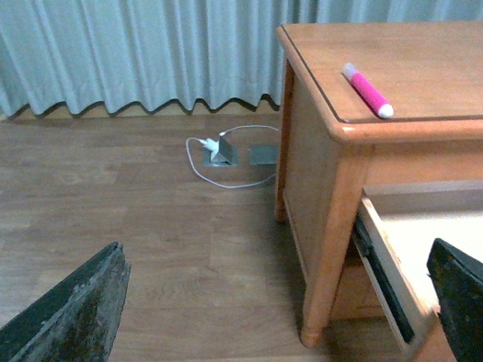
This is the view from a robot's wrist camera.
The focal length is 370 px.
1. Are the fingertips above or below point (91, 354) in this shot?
The fingertips appear above point (91, 354) in the shot.
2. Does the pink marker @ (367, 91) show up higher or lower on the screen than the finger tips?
In the picture, the pink marker @ (367, 91) appears higher than the finger tips.
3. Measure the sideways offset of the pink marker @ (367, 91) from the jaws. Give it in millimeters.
Measured sideways from the fingers, the position of the pink marker @ (367, 91) is 140 millimeters to the right.
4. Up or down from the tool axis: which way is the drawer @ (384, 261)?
To aim directly at the drawer @ (384, 261), the end effector must shift, in its own frame, down.
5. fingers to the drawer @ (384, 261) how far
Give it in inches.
The distance separating the drawer @ (384, 261) from the fingertips is 14.3 inches.
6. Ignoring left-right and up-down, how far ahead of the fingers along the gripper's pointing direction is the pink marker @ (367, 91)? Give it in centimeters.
Along the tool axis, the pink marker @ (367, 91) sits beyond the tool tip by 33.7 centimeters.
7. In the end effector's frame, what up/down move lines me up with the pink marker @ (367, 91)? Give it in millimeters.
For the arm to point straight at the pink marker @ (367, 91), its up/down shift in the tool frame is 50 millimeters down.
